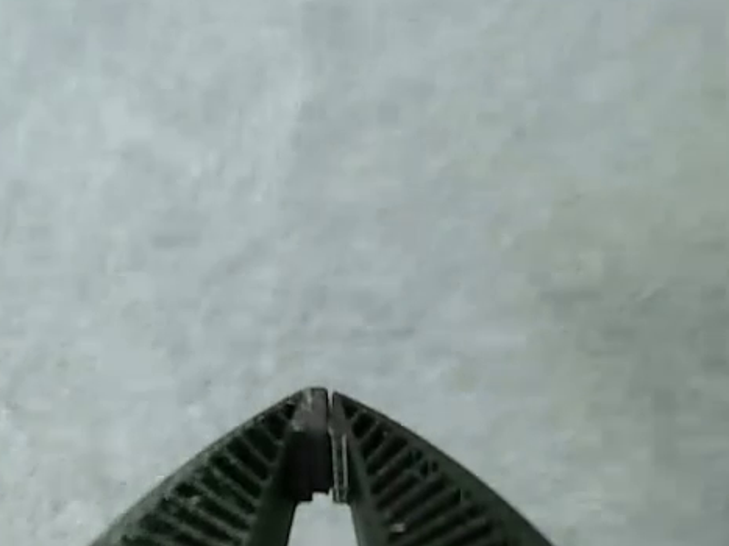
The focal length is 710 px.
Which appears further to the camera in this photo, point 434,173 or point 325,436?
point 434,173

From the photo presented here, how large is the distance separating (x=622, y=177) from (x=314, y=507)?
174mm

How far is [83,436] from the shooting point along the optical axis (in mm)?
276

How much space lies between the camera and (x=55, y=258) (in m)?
0.291

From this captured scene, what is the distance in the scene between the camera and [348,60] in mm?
296

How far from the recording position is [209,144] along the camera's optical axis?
0.970ft

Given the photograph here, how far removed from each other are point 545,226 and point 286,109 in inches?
4.54

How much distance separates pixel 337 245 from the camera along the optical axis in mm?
284

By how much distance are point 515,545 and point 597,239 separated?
0.206 m

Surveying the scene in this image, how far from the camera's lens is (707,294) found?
269 mm

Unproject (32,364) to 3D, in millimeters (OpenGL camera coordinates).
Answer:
(-133, -37, -283)

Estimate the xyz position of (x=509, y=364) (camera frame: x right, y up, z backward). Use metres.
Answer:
(0.055, -0.035, -0.269)

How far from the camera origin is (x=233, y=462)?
0.105m

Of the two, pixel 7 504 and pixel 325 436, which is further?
pixel 7 504

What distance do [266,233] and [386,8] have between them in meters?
0.106

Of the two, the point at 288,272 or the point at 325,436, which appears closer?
the point at 325,436

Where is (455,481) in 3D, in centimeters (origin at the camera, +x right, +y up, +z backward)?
(1.3, -2.9, -9.9)

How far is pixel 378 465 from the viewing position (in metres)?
0.107

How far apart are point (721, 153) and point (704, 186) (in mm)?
15

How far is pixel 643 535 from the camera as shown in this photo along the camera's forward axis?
25.4 centimetres

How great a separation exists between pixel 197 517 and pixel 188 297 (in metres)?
0.199
